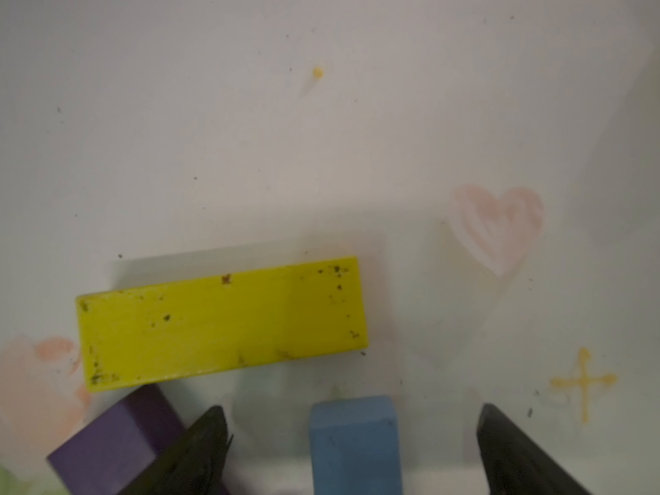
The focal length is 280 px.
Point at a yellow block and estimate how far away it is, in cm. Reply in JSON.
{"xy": [184, 328], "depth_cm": 8.7}
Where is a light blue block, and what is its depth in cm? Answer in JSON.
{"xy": [351, 426], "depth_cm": 9.2}
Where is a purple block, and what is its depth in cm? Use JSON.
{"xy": [111, 450], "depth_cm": 8.7}
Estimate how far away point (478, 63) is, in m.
0.107
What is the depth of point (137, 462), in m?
0.088
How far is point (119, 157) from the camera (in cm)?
10.1
